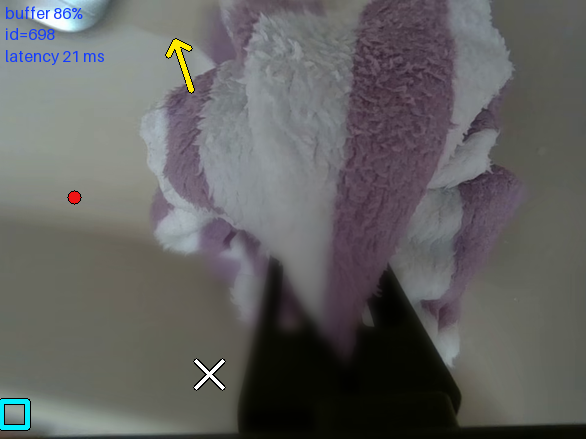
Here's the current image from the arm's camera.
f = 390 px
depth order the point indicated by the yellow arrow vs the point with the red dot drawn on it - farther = The point with the red dot drawn on it.
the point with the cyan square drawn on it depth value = 18.4 centimetres.
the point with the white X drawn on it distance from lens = 20.3 centimetres.
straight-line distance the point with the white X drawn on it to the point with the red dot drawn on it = 14.6 centimetres.
